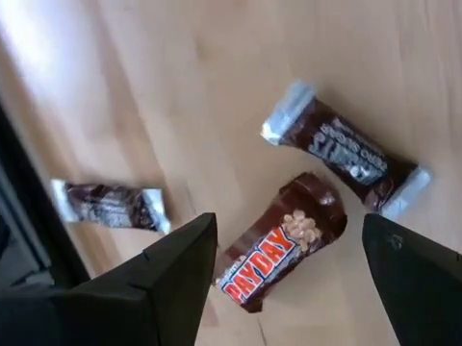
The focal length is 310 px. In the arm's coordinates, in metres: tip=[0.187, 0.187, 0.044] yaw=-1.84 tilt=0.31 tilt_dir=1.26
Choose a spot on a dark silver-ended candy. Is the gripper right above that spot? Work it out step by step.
Dark silver-ended candy: at (346, 149)
Spot straight below the gripper: (316, 184)
Gap right in the picture ≈ 0.013 m
Gap up in the picture ≈ 0.019 m
Picture right, in the arm's axes = (cos(yaw), sin(yaw)) = (cos(-1.84), sin(-1.84)) = (-0.266, -0.964)
Picture up, in the arm's axes = (-sin(yaw), cos(yaw)) = (0.964, -0.266)
Move = gap right × picture right + gap up × picture up = 0.013 × (-0.266, -0.964) + 0.019 × (0.964, -0.266) = (0.015, -0.018) m
New position = tip + move = (0.187, 0.187) + (0.015, -0.018) = (0.202, 0.169) m
Distance to move = √(0.015² + (-0.018)²) = 0.023 m
Lined up (within 0.02 m)? 0.023 ≥ 0.02, so no
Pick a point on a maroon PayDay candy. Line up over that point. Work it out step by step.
Maroon PayDay candy: at (278, 243)
Spot straight below the gripper: (316, 184)
Gap right in the picture ≈ -0.015 m
Gap up in the picture ≈ -0.028 m
Picture right, in the arm's axes = (cos(yaw), sin(yaw)) = (cos(-1.84), sin(-1.84)) = (-0.266, -0.964)
Picture up, in the arm's axes = (-sin(yaw), cos(yaw)) = (0.964, -0.266)
Move = gap right × picture right + gap up × picture up = -0.015 × (-0.266, -0.964) + (-0.028) × (0.964, -0.266) = (-0.023, 0.022) m
New position = tip + move = (0.187, 0.187) + (-0.023, 0.022) = (0.164, 0.209) m
Distance to move = √((-0.023)² + 0.022²) = 0.032 m
Lined up before moving (within 0.02 m)? 0.032 ≥ 0.02, so no
